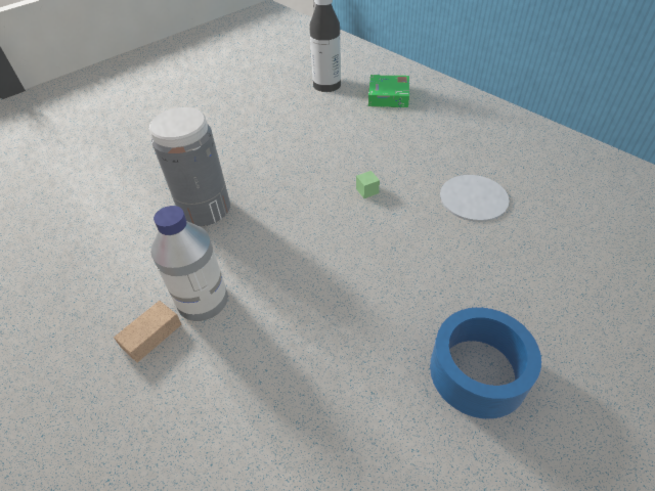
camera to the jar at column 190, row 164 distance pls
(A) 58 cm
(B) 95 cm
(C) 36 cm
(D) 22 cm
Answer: (A)
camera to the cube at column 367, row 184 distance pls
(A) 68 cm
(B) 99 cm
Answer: (A)
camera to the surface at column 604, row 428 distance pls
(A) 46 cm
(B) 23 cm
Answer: (A)
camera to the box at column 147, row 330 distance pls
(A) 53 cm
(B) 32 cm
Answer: (A)
